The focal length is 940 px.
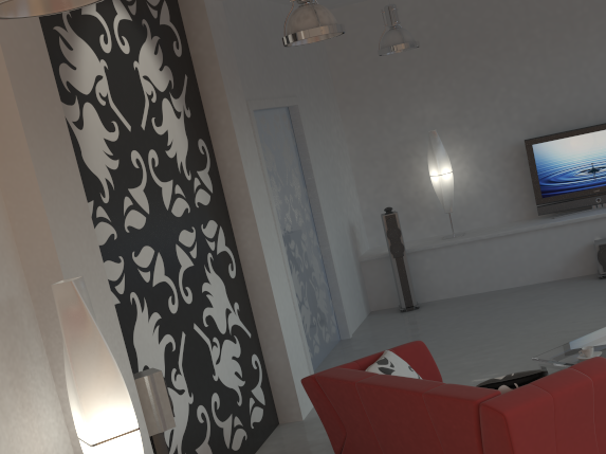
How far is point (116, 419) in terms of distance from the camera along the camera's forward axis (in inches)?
166

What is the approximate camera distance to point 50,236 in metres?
4.48

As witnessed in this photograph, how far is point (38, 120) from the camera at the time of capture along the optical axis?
4.57 metres

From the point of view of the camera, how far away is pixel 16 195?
4.49 metres

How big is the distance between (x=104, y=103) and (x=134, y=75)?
0.53m

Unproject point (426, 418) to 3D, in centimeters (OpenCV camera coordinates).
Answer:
(66, 102, 492)

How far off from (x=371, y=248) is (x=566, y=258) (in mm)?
2379

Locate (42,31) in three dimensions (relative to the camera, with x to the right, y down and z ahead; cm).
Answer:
(-139, -105, 516)

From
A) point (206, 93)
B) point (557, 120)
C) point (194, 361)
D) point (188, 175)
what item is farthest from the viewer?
point (557, 120)

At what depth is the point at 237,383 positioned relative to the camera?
266 inches

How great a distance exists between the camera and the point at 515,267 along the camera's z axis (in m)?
10.4

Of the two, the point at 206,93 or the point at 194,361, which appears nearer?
the point at 194,361

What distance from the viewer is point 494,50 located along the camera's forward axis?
35.0 ft

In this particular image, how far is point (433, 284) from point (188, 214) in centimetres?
479

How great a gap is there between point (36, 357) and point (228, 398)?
2.26 m

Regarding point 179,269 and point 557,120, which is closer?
point 179,269

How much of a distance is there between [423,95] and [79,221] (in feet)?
22.6

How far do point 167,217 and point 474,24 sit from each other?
5770 mm

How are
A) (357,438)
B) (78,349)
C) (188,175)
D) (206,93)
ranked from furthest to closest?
(206,93), (188,175), (357,438), (78,349)

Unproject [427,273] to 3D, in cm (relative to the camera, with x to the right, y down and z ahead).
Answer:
(143, 53, 1066)

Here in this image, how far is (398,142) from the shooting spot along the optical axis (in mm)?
11125

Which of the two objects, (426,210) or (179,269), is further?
(426,210)

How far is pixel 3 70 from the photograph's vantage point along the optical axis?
4.40 m
